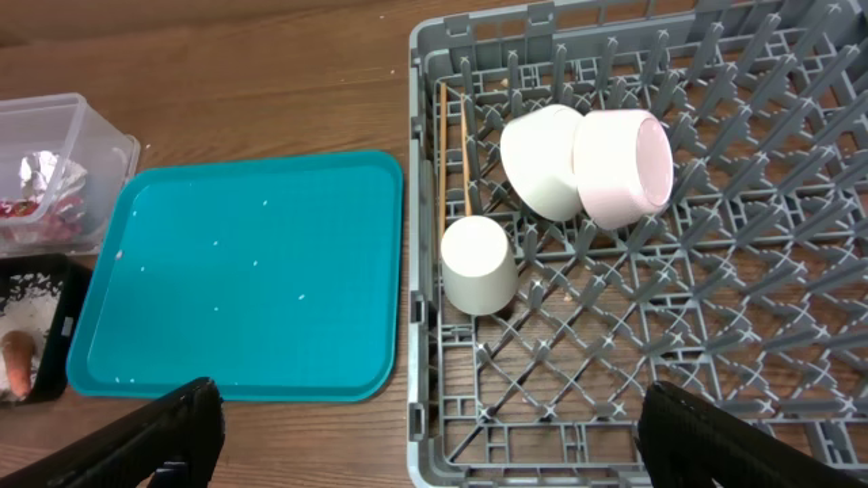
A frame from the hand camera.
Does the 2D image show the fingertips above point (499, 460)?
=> Yes
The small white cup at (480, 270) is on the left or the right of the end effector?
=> Right
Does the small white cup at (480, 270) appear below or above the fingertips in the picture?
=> Above
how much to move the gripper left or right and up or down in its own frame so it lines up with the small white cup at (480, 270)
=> Right 40 mm and down 100 mm
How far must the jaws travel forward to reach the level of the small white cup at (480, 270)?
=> 248 mm
